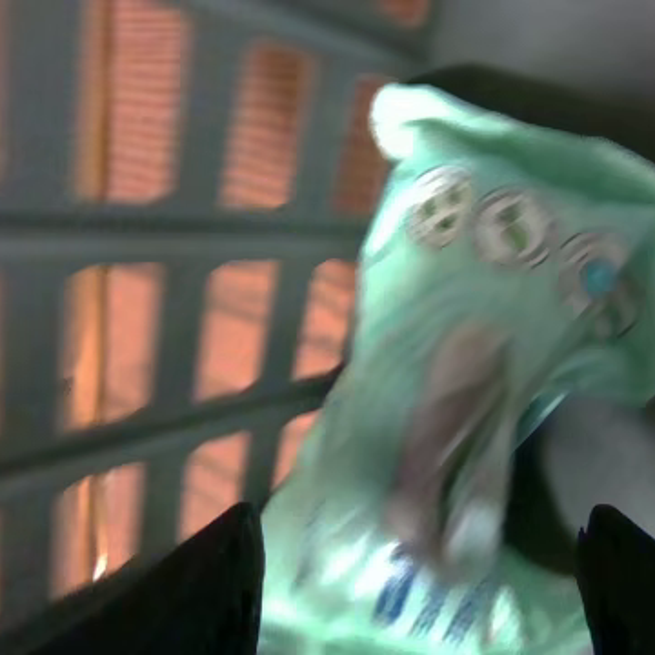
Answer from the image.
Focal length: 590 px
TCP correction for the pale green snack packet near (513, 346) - right 0.017 meters; up 0.026 meters
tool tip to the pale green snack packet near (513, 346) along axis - 0.018 meters
